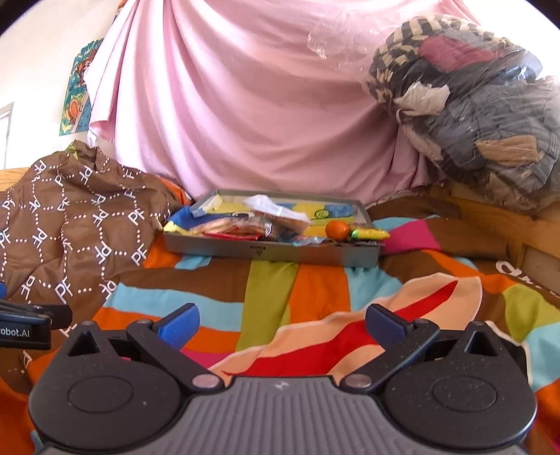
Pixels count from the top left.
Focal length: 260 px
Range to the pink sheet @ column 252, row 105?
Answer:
58.5 cm
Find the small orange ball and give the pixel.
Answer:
column 337, row 229
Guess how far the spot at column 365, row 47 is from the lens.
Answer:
43.0 cm
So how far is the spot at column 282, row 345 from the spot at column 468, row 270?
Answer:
25.5 cm
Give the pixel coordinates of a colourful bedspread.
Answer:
column 280, row 291
